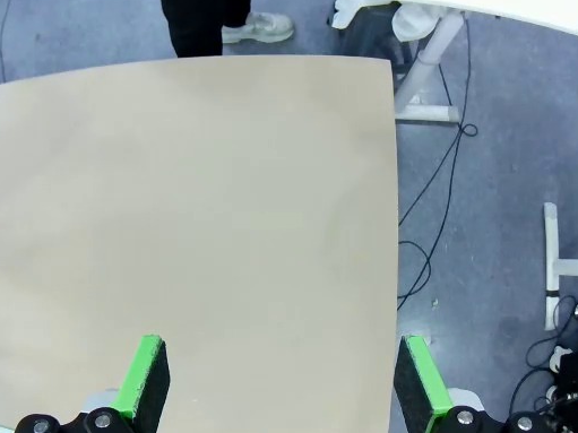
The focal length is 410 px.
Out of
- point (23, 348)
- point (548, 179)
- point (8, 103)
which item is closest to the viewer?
point (23, 348)

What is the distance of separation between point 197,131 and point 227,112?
0.167ft

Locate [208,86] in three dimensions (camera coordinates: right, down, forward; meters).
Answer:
(-0.115, -0.190, 0.571)

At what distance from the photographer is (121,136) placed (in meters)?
0.563

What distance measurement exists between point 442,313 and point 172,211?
116.7 cm

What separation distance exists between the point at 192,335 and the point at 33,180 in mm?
351

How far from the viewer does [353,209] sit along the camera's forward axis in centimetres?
54.8

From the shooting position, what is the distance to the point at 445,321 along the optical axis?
4.569ft

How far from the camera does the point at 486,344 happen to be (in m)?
1.380

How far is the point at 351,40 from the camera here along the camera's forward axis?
1220mm

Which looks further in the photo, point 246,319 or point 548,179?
point 548,179

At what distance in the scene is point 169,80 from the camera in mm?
573

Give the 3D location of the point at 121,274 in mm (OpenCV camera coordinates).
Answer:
(-235, 80, 541)

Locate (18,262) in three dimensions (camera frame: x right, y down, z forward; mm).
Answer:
(-423, 68, 544)

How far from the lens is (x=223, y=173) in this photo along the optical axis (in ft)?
1.821

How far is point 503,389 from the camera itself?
1360 mm

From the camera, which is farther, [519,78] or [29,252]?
[519,78]

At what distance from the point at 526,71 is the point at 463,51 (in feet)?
1.009

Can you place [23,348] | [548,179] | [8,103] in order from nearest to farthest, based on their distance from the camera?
[23,348]
[8,103]
[548,179]

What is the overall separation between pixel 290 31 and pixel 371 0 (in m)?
0.477

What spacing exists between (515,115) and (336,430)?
1.459 metres

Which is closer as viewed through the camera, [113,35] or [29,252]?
[29,252]

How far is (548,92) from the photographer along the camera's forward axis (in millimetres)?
1475
